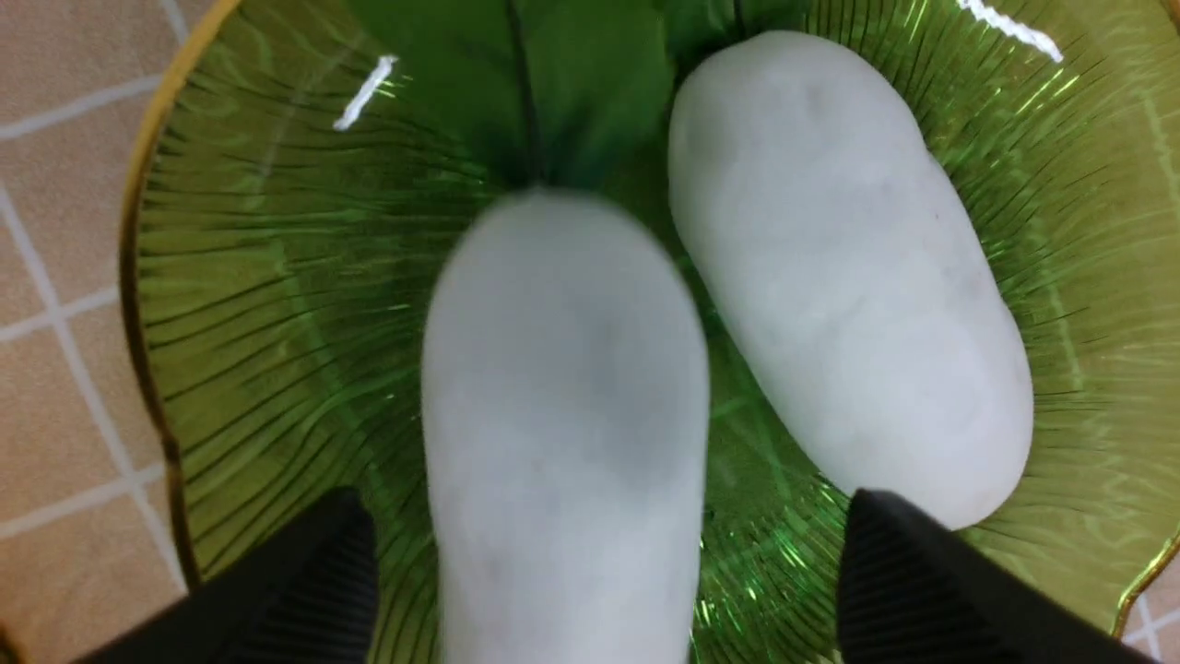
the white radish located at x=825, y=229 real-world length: 0.118 meters
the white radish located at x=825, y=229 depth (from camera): 0.162 meters
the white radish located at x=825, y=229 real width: 0.053 meters
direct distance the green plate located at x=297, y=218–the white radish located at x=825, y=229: 0.105 meters
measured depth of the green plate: 0.167 meters
